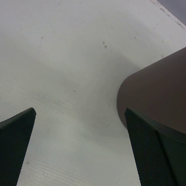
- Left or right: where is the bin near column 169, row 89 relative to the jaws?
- Right
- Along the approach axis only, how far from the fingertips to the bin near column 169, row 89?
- Roughly 6.0 centimetres
